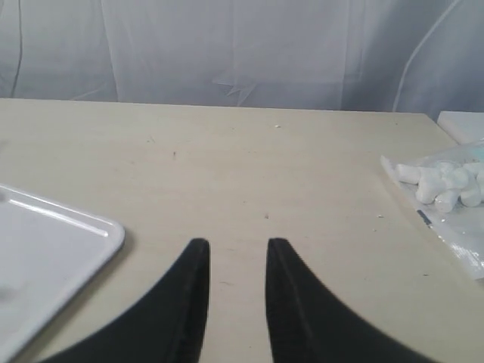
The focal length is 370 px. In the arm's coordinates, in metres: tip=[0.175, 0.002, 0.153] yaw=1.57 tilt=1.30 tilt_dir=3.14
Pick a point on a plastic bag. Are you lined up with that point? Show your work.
Plastic bag: pixel (459, 227)
Spot straight below the gripper: below the image
Error right in the image ≈ 0.243 m
Error up in the image ≈ 0.209 m
Image right, in the arm's axes = (cos(yaw), sin(yaw)) = (cos(1.57), sin(1.57)) = (0.001, 1.000)
Image up, in the arm's axes = (-sin(yaw), cos(yaw)) = (-1.000, 0.001)
Move = error right · image right + error up · image up = 0.243 · (0.001, 1.000) + 0.209 · (-1.000, 0.001) = (-0.209, 0.243) m
Target = tip + move = (0.175, 0.002) + (-0.209, 0.243) = (-0.034, 0.245) m
Distance to move = √((-0.209)² + 0.243²) = 0.321 m
Lined up (within 0.02 m)? 0.321 ≥ 0.02, so no
